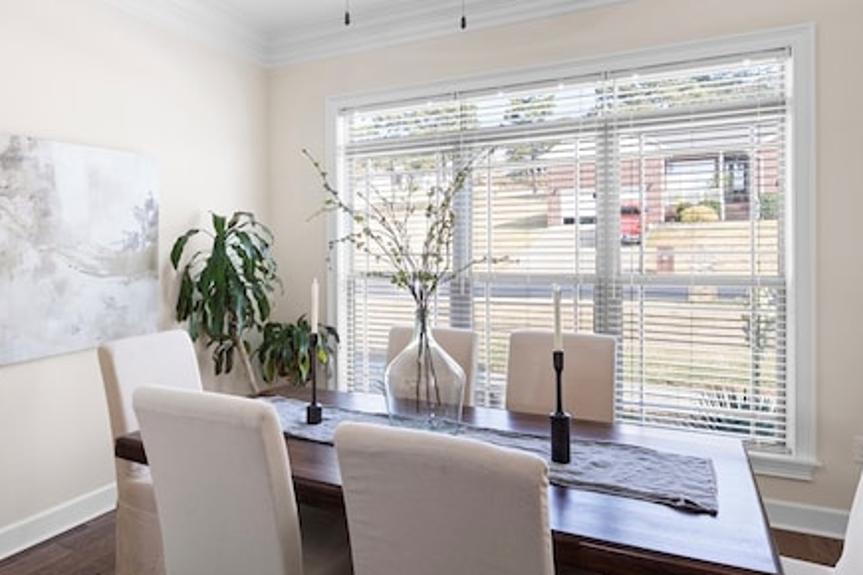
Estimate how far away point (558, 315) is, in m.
1.780
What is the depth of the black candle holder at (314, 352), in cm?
219.9
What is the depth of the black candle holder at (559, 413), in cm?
175.7
